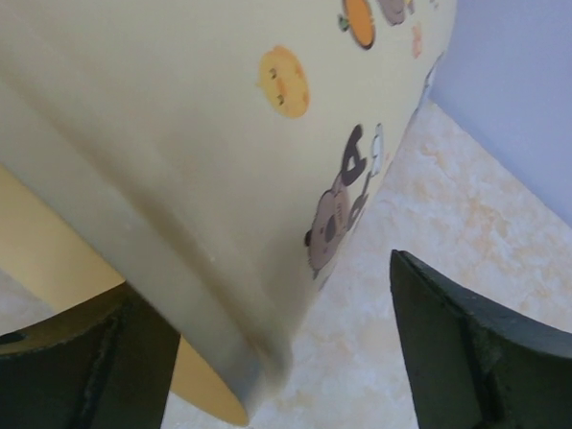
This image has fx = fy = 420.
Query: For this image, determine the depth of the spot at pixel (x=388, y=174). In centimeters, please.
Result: 43.1 centimeters
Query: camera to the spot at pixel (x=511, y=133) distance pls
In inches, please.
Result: 19.4 inches
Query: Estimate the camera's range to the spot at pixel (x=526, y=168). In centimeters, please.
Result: 52.9 centimeters
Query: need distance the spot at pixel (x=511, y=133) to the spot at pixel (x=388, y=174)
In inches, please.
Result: 7.2 inches
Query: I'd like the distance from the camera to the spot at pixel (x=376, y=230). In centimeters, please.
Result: 40.8 centimeters
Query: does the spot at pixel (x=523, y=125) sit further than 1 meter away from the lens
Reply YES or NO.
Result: NO
